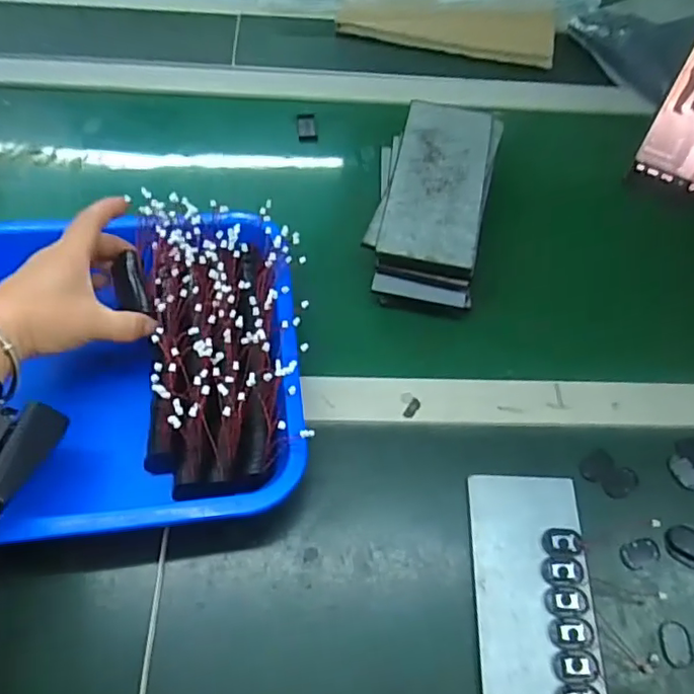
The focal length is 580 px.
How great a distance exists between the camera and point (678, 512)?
413mm

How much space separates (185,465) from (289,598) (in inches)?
4.44

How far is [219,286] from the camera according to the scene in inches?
16.61

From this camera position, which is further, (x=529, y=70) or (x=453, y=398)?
(x=529, y=70)

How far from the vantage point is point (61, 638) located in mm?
345

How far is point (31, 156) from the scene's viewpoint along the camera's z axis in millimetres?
592

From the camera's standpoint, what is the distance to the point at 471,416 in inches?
17.78

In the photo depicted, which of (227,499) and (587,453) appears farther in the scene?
(587,453)

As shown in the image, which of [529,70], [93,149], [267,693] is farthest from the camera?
[529,70]

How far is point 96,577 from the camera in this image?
36.7 centimetres

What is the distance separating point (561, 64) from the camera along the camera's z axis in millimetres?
711

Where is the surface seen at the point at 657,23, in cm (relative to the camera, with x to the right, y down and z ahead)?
(34.7, -35.8, 67.3)

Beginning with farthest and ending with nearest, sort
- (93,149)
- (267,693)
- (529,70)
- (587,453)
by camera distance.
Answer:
(529,70), (93,149), (587,453), (267,693)

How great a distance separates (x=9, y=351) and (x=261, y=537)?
20.0cm

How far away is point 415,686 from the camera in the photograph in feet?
1.137

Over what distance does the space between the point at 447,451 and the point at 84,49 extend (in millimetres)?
636

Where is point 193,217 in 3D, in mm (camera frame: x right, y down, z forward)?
(-117, -97, 454)

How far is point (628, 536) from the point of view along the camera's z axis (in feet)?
1.327

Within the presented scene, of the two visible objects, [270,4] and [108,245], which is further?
[270,4]

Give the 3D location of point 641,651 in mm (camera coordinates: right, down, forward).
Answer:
(194, 202, 362)

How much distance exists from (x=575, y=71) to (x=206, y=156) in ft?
1.454

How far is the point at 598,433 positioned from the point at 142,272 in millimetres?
379

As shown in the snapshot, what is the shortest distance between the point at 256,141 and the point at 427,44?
0.255 meters
